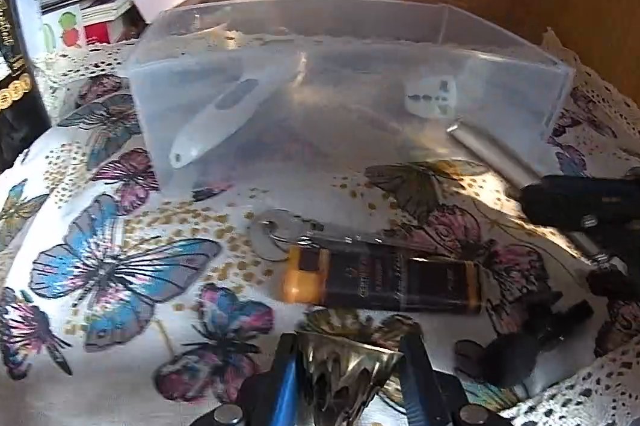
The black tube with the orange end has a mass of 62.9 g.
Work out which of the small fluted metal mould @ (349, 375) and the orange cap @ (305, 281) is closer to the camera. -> the small fluted metal mould
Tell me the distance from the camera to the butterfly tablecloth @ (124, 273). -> about 0.140 m
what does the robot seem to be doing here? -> It seems to be moving a fluted metal piece, perhaps to the clear bin.
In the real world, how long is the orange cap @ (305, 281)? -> about 0.022 m
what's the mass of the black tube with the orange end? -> 62.9 g
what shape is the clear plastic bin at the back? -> rectangular, open box
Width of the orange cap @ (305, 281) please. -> about 0.016 m
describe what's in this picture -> A gripper holds a shiny fluted metal piece over a butterfly-print cloth, with a black and orange tube, other small items and a clear plastic bin beyond it.
